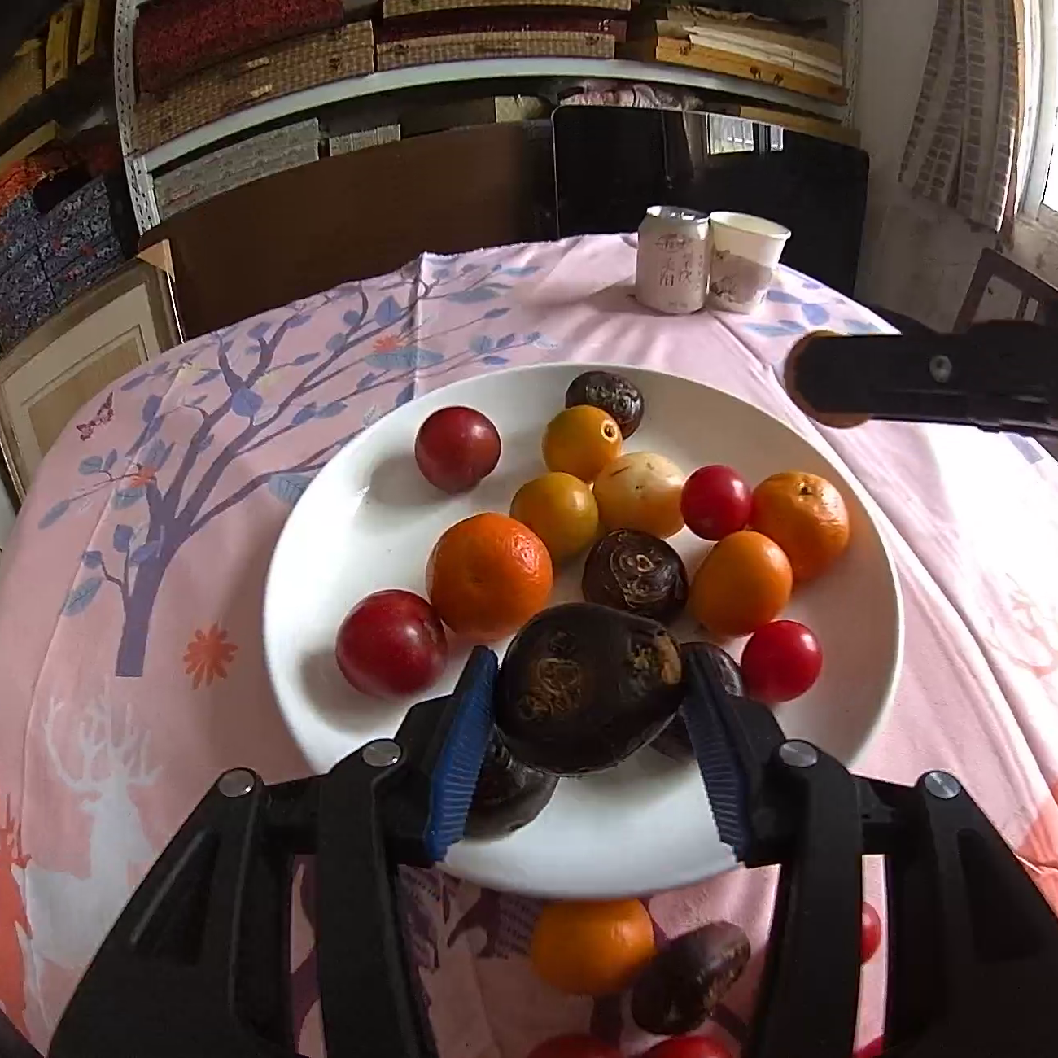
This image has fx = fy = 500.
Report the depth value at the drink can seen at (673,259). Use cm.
About 36.6 cm.
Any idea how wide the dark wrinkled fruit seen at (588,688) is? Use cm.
About 4.0 cm.
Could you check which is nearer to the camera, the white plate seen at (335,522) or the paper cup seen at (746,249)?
The white plate.
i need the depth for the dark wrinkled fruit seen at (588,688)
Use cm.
About 10.3 cm.
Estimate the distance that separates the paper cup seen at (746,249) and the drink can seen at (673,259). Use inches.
About 2.6 in.
